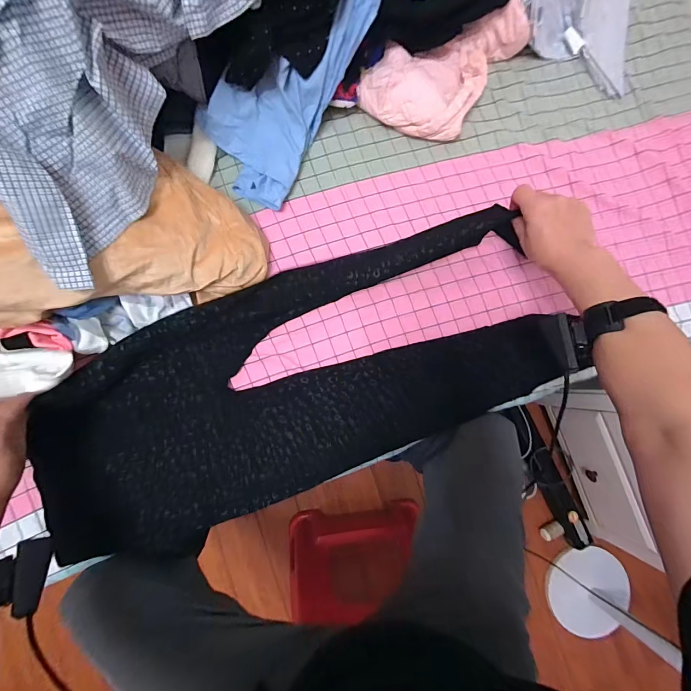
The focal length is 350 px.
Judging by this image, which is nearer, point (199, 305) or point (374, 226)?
point (199, 305)

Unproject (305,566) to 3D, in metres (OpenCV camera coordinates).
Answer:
(-0.092, 0.513, 0.807)

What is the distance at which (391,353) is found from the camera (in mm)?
569

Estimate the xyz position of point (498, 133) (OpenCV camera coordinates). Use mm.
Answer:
(280, -388, 636)

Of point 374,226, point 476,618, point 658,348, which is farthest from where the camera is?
point 374,226

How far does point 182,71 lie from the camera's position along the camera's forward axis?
0.501m

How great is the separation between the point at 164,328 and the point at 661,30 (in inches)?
42.14

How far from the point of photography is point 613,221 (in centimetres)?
61.9

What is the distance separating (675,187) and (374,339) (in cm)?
61.7

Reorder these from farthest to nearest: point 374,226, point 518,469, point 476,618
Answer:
point 374,226 > point 518,469 > point 476,618

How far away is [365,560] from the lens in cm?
99.8

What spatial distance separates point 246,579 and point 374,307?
2.847 feet

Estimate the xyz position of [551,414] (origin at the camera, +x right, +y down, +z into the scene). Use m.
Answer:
(0.608, 0.203, 1.025)

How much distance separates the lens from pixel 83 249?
1.346 feet

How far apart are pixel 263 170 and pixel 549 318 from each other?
1.672ft

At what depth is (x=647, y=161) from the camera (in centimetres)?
63.2

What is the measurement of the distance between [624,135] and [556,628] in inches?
50.89

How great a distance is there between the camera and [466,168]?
63.0cm

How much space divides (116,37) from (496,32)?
1.970 ft

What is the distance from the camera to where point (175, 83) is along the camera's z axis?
1.687ft

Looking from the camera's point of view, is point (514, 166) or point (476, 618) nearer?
point (476, 618)

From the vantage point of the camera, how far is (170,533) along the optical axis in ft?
1.704
